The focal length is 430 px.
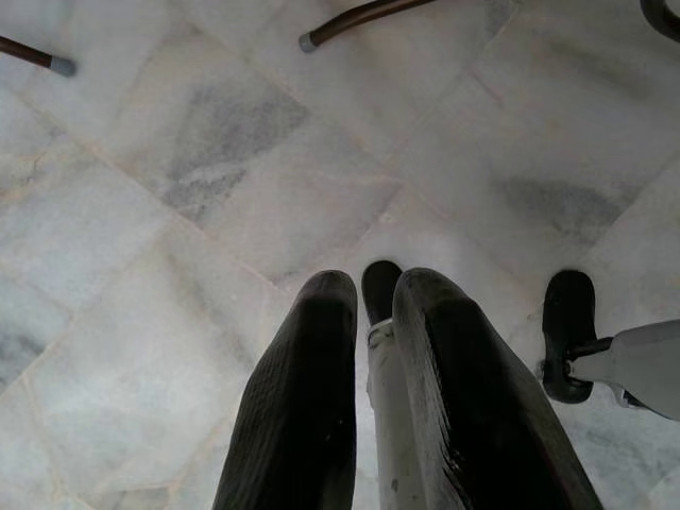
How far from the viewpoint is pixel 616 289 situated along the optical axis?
0.657 meters

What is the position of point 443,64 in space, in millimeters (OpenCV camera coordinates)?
(154, -293, 664)

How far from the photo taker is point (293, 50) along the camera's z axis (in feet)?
2.219

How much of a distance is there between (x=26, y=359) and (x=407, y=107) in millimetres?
731

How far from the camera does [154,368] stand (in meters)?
0.689

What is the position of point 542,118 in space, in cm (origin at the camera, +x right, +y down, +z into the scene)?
(30.4, -20.8, 66.0)

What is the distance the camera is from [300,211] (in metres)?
0.675

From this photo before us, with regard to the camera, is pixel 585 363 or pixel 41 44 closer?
pixel 585 363

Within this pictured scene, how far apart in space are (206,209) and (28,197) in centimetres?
29.5

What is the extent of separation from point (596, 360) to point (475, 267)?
0.676 feet

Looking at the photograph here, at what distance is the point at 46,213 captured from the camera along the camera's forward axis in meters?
0.694

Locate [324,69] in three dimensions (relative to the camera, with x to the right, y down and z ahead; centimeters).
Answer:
(-3.0, -28.8, 67.3)

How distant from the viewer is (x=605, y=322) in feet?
2.153

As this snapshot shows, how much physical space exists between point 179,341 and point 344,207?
33.7 cm

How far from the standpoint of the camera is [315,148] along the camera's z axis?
0.674m

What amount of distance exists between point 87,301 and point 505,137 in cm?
70.7

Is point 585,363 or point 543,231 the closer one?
point 585,363

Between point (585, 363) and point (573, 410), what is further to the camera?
point (573, 410)

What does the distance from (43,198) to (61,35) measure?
0.264 m

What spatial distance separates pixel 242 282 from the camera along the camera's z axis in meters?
0.680

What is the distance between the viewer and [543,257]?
2.164 feet
